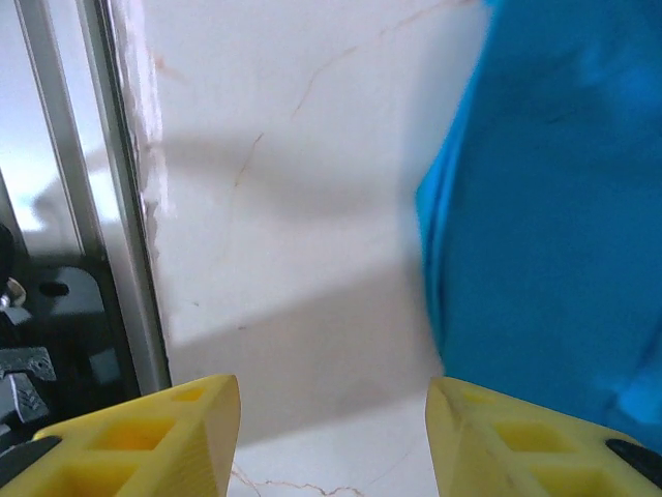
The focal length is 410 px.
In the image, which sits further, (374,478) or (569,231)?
(374,478)

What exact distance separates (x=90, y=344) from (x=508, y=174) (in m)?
0.186

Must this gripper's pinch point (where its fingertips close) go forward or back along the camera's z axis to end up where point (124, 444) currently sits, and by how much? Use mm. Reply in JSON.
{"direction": "back", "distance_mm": 22}

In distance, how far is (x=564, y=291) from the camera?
18.0cm

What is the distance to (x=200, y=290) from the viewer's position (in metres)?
0.169

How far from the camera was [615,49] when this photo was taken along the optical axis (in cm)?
14.1

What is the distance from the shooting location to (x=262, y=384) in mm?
190

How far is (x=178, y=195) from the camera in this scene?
15.3 centimetres

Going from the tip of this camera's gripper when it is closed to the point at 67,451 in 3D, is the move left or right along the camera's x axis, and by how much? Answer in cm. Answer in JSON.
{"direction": "left", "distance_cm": 4.0}

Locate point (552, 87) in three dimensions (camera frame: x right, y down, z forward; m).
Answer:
(0.081, -0.058, 0.146)

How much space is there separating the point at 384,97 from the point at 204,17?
65 mm

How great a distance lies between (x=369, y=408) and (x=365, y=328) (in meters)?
0.047

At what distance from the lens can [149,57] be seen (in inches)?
5.26

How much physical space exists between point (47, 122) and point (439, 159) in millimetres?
141

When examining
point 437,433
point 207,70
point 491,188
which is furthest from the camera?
point 491,188

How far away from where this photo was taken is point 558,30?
5.42 inches

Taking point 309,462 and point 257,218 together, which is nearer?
point 257,218

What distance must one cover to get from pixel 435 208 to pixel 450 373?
0.273 ft

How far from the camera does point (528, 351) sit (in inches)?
7.54

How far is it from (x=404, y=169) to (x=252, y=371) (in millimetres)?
112

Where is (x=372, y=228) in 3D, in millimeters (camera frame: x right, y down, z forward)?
(18, -8, 163)

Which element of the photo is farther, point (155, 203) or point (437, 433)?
point (155, 203)

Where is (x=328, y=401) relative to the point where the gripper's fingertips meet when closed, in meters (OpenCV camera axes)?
(-0.002, 0.040, 0.103)

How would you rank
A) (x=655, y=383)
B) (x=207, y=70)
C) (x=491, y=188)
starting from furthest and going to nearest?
(x=655, y=383), (x=491, y=188), (x=207, y=70)

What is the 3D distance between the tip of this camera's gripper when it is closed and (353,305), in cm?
8.4

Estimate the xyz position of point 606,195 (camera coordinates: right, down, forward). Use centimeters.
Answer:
(11.3, -2.2, 16.4)

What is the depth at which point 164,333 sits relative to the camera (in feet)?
0.576
